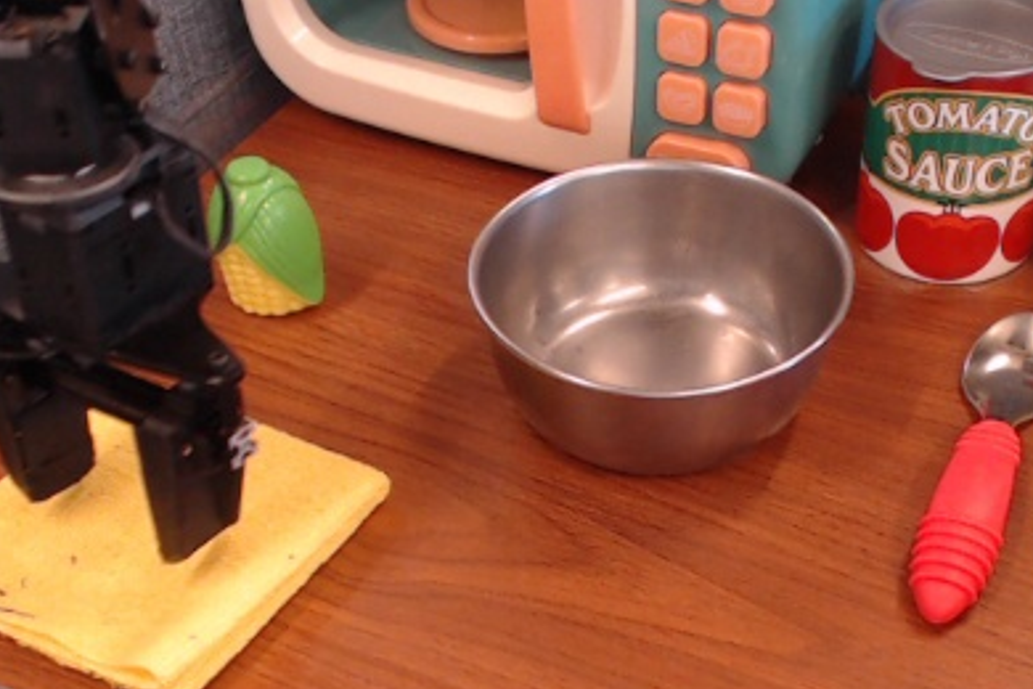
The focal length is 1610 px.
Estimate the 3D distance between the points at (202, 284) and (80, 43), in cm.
8.2
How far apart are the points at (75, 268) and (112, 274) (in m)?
0.011
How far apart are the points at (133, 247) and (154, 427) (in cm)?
4.7
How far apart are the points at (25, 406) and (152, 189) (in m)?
0.084
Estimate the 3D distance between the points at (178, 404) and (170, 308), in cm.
3.1
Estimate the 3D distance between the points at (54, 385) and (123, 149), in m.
0.076
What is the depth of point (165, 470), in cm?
43.0
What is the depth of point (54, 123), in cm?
38.9
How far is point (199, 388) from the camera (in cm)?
42.9
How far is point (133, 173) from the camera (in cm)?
40.7
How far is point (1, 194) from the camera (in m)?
0.394
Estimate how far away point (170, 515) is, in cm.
44.2
